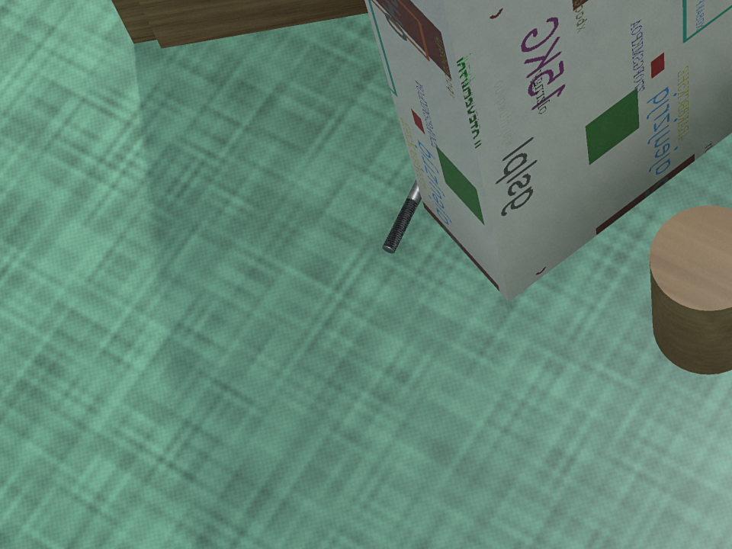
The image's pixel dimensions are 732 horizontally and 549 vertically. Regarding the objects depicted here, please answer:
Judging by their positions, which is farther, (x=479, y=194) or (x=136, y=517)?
(x=136, y=517)

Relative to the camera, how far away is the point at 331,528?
0.478 meters

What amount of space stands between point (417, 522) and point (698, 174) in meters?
0.126

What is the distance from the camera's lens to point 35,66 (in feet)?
1.827

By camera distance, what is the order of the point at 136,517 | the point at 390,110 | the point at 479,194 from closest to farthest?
the point at 479,194
the point at 136,517
the point at 390,110

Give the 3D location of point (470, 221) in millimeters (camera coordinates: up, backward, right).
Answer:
(14, -473, 27)

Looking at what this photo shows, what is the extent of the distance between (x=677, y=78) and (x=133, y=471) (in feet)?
0.590

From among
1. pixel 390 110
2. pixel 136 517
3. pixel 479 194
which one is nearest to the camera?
pixel 479 194

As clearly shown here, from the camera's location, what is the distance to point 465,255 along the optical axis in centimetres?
50.6

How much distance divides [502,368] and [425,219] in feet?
0.168

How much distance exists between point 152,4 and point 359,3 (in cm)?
6.1

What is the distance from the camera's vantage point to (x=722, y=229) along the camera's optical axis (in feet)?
1.479

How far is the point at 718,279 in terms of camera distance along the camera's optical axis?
0.445m

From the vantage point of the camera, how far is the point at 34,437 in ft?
1.651

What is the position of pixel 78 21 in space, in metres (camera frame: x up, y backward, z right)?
(0.078, -0.561, -0.089)

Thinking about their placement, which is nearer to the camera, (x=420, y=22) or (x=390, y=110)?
(x=420, y=22)

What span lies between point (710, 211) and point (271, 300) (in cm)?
12.8

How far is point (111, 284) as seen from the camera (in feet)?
1.706

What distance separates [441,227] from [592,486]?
0.088 metres

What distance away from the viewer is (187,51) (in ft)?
1.805

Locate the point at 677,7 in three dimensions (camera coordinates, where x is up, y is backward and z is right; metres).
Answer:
(0.064, -0.431, 0.074)

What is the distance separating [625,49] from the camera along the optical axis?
0.430m
